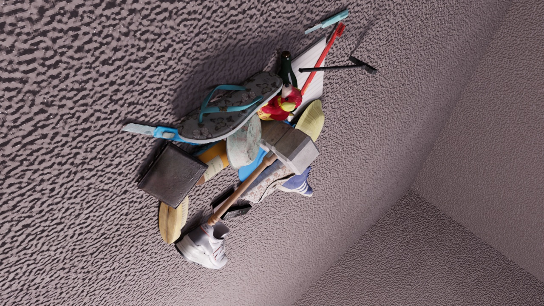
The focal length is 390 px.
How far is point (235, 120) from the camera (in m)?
0.78
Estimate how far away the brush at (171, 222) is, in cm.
93.0
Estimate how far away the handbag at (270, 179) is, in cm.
116.6
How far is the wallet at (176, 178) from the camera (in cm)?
81.4
